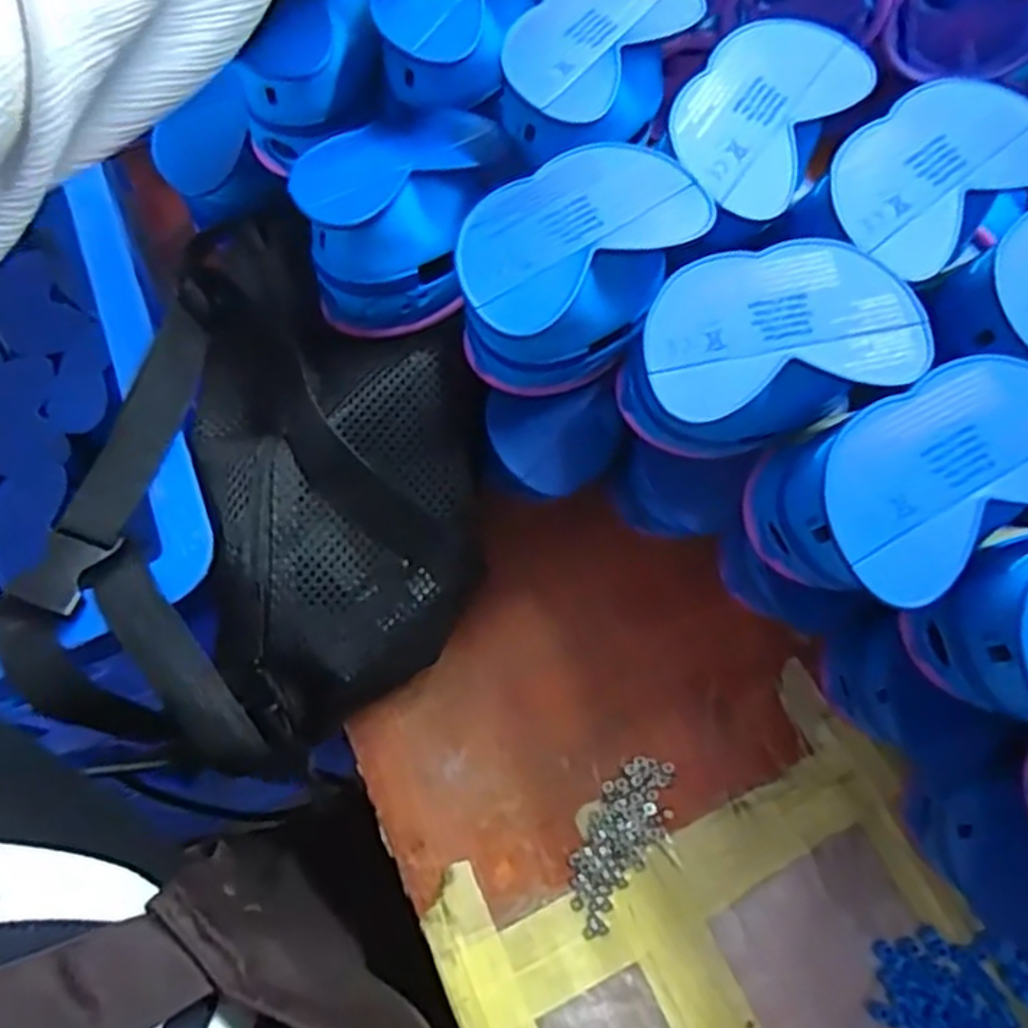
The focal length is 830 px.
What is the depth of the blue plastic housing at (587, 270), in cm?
33.3
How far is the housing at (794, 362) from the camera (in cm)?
31.4
